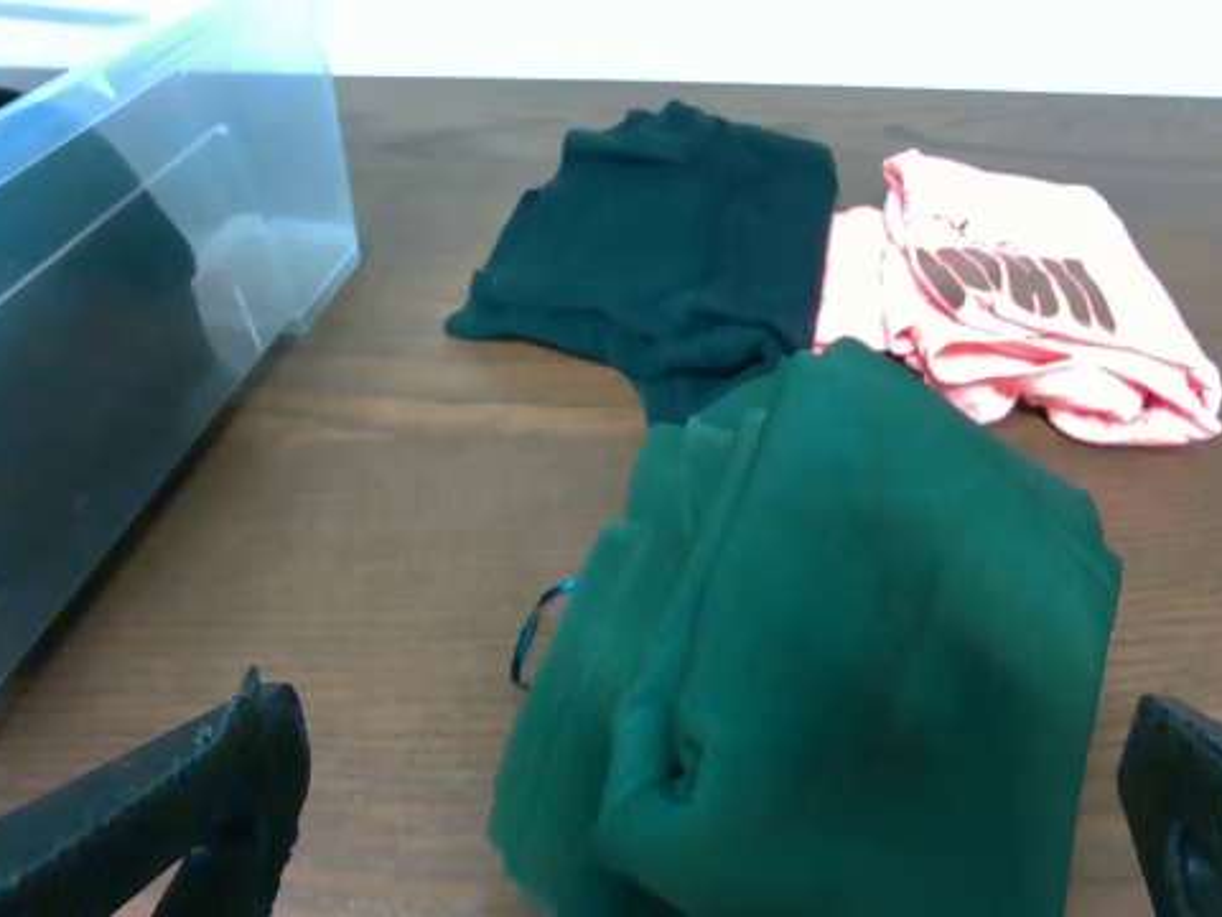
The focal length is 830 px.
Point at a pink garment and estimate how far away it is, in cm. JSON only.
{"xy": [989, 281], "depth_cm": 32.2}
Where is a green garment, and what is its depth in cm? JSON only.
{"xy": [798, 750], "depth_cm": 16.9}
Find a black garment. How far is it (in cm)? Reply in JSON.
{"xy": [650, 271], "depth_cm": 36.5}
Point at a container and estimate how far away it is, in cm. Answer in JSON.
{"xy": [136, 238], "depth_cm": 24.7}
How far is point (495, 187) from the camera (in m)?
0.45
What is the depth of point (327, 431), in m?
0.32
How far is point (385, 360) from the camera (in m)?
0.35
